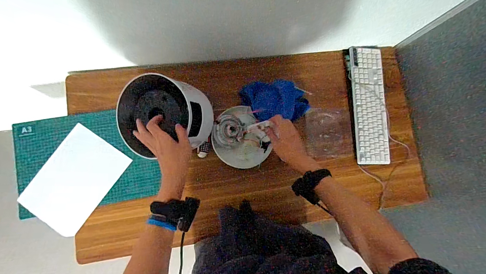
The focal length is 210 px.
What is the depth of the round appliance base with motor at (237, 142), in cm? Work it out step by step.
Edge pixels: (223, 110), (256, 166)
Actual size: about 21.1 cm
Size in pixels = sqrt((256 - 223)^2 + (166 - 110)^2) = 65 px
Distance = focal length * actual size / size in pixels = 210 * 21.1 / 65 = 68.2 cm
